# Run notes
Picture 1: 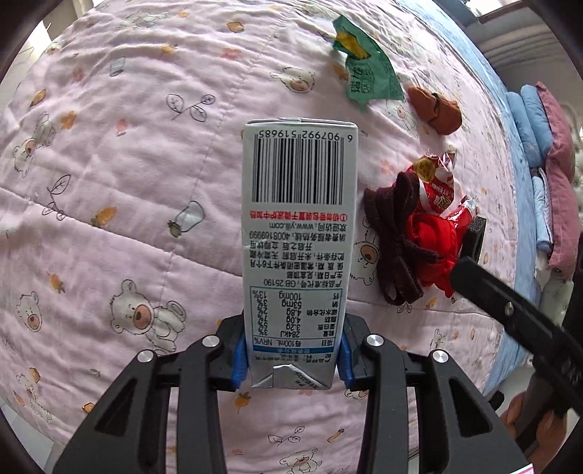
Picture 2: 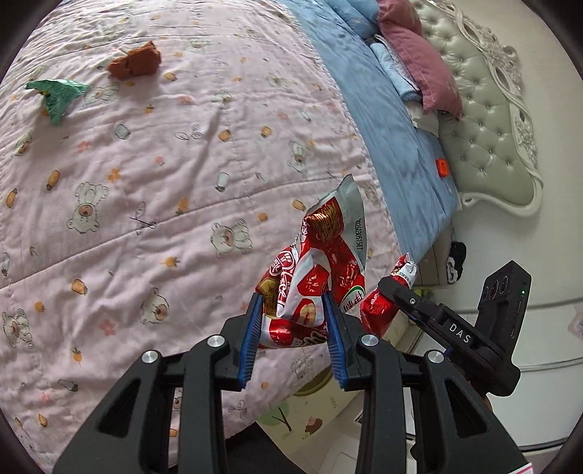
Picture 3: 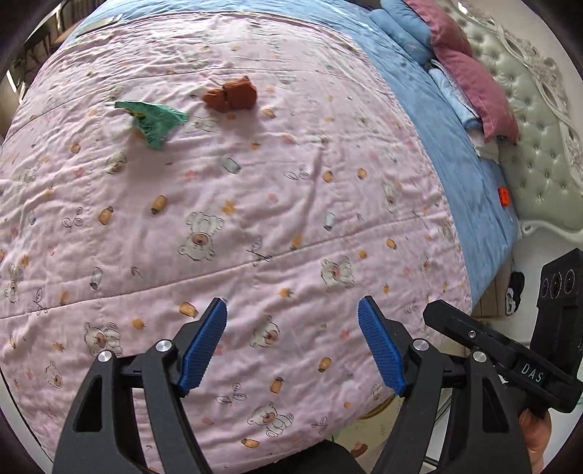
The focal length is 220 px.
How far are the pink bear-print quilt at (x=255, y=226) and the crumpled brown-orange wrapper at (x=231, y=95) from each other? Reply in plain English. They're about 20.1cm apart.
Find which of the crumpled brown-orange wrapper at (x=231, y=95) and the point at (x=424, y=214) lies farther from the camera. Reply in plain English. The point at (x=424, y=214), by depth.
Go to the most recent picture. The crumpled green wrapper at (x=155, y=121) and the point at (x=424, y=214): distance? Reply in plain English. About 49.5cm.
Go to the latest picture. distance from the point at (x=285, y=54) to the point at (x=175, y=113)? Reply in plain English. Around 33.0cm.
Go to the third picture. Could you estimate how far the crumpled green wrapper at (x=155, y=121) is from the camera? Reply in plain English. About 21.1cm from the camera.
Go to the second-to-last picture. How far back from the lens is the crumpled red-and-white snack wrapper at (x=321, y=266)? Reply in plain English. Its depth is about 11.2cm.
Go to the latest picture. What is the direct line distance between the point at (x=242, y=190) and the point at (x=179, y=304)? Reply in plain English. Best guess: 15.9cm.
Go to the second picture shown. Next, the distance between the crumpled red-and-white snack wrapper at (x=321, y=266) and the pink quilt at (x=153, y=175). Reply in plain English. 22.3cm or so.
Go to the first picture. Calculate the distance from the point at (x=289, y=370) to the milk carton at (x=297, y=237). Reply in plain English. Just about 5.5cm.
